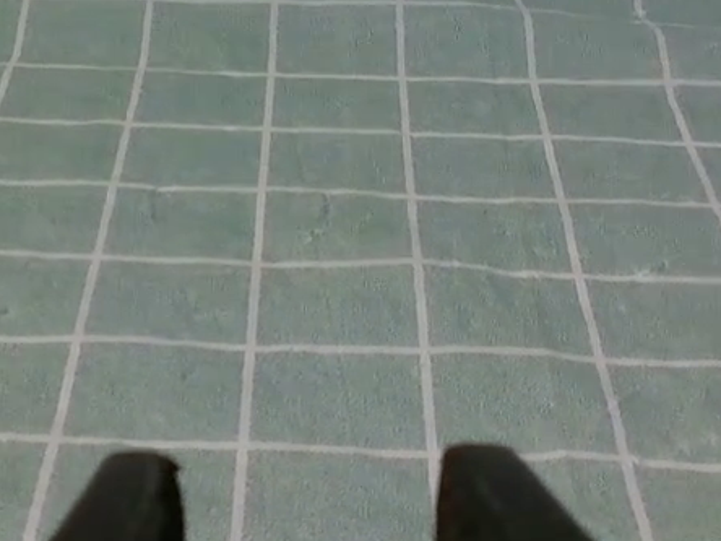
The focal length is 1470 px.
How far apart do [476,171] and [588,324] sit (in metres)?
0.080

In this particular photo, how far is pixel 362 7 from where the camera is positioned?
548 mm

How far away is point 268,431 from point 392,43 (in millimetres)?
206

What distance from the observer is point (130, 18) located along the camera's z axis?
0.546 metres

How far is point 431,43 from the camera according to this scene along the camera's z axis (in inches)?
20.55

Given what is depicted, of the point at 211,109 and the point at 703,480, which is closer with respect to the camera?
the point at 703,480

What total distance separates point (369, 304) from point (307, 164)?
0.248 ft

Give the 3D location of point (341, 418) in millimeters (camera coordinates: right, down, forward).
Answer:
(-5, 36, 363)

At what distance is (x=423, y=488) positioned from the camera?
34.2cm

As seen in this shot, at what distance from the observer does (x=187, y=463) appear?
35.1 centimetres

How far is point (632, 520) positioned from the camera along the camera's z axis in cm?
33.3

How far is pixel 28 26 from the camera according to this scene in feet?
1.775

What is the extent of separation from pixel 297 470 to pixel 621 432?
0.077m

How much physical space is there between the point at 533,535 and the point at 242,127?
15.26 inches

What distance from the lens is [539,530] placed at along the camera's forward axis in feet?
0.331

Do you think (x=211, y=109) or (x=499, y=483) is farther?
(x=211, y=109)

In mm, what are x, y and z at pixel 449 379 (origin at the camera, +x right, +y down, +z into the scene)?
(22, 27, 374)

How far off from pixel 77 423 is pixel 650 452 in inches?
5.40

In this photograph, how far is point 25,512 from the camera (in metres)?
0.337

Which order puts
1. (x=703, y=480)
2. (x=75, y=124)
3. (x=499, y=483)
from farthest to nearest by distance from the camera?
1. (x=75, y=124)
2. (x=703, y=480)
3. (x=499, y=483)

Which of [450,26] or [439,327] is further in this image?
[450,26]

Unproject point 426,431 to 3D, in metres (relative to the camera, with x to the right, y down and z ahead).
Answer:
(0.016, 0.038, 0.358)

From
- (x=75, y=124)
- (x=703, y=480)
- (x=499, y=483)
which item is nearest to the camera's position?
(x=499, y=483)
